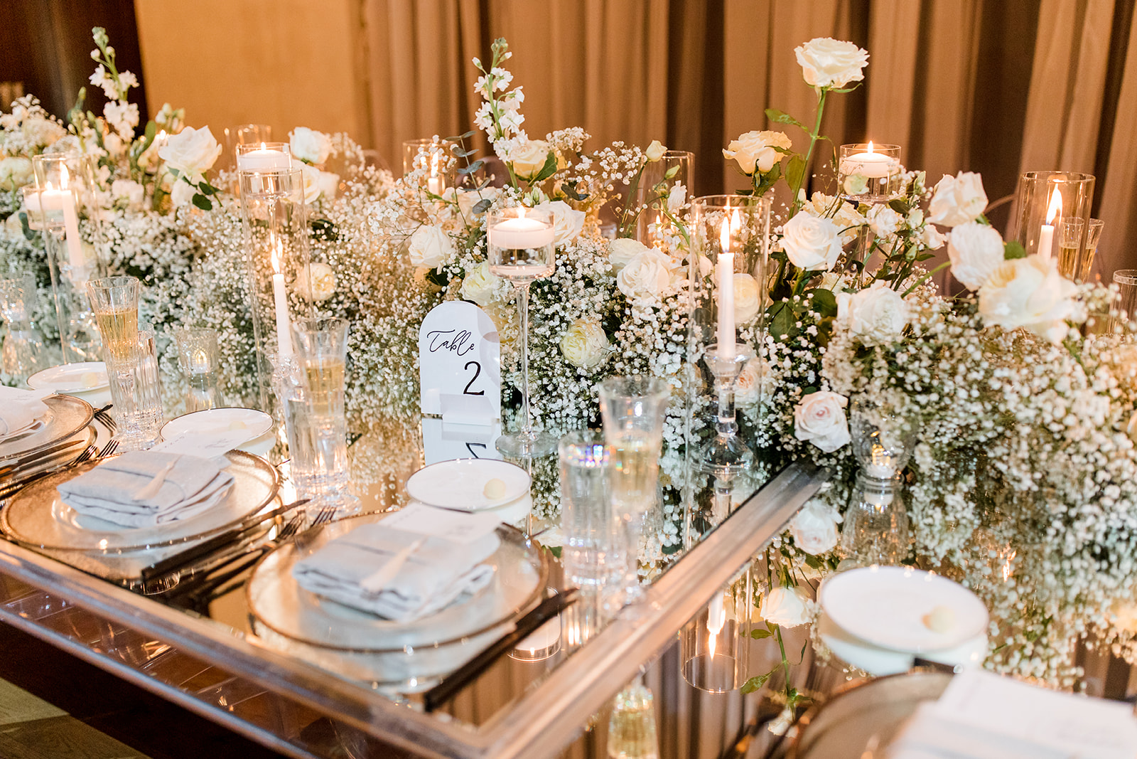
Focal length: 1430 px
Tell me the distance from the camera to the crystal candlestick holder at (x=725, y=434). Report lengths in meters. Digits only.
1.53
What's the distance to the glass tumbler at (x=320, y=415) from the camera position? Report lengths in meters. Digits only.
1.42
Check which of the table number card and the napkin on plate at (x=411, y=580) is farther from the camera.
table number card
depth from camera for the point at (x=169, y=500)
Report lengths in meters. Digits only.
1.33
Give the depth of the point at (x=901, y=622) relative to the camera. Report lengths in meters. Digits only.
1.19
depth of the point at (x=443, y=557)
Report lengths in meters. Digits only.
1.17
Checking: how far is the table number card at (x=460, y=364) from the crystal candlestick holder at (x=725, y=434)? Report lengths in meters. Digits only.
0.33
